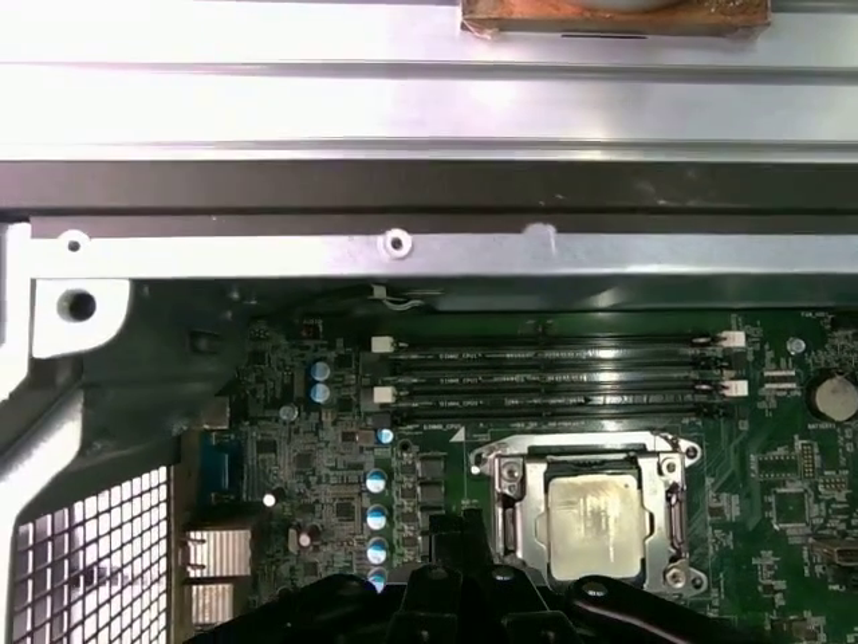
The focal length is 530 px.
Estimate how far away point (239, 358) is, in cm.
18.2
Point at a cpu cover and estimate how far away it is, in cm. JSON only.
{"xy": [519, 517], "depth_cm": 22.2}
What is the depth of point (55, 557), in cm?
12.6
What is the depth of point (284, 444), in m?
0.226
